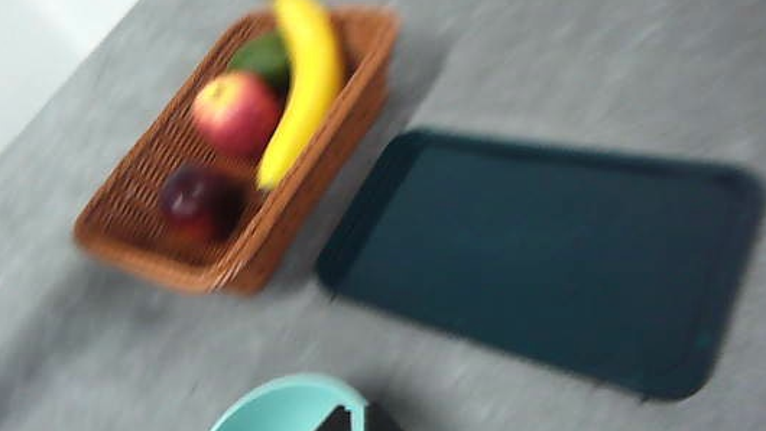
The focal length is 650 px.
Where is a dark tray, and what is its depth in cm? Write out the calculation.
Location: (554, 256)
Edges: (368, 176), (738, 298)
Size in the image = √((738 - 368)² + (298 - 176)²) = 390 px
Physical size ≈ 27.2 cm
Depth = focal length × physical size / size in the image = 650 × 27.2 / 390 = 45.3 cm
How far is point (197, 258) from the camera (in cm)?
55.0
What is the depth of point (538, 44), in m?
0.542
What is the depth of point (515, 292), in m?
0.416
